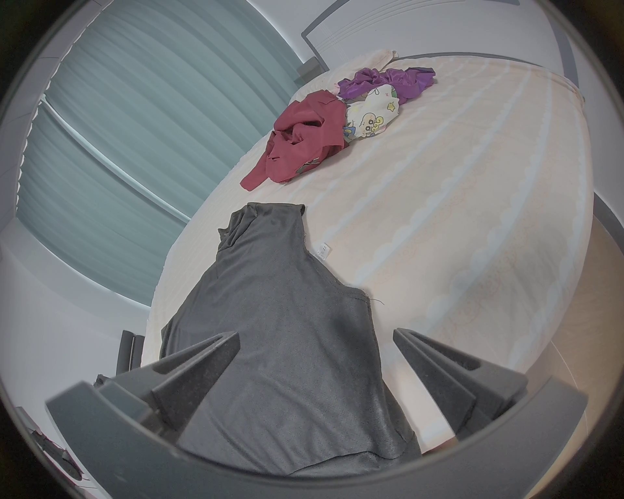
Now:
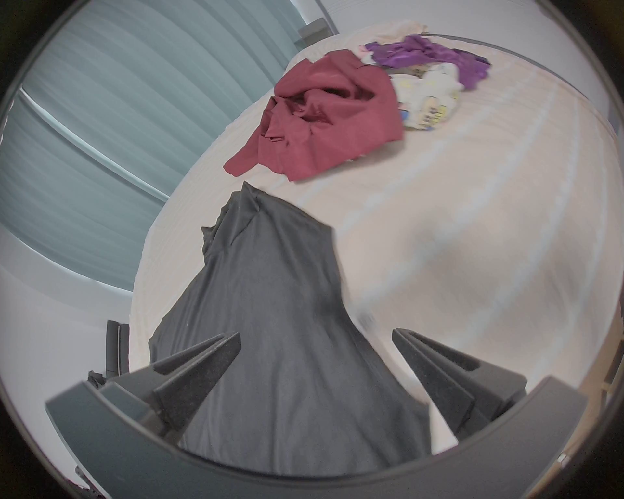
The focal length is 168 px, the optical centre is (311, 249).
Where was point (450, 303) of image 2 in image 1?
[375, 227]
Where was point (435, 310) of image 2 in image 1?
[365, 232]
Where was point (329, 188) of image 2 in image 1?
[307, 184]
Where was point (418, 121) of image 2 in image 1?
[362, 131]
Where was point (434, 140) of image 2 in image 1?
[374, 141]
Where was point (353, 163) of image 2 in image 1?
[323, 167]
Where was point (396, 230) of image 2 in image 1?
[342, 197]
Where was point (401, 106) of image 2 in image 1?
[350, 125]
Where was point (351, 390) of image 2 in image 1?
[312, 293]
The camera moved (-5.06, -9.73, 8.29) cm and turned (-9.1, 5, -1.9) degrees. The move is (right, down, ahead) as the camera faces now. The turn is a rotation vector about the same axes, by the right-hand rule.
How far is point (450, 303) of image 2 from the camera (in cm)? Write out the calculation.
Same point in image 1: (375, 227)
Lens distortion: too large to triangulate
Estimated depth ≈ 10.6 cm
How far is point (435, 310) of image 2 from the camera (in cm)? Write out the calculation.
Same point in image 1: (365, 232)
Lens distortion: too large to triangulate
Estimated depth ≈ 11.1 cm
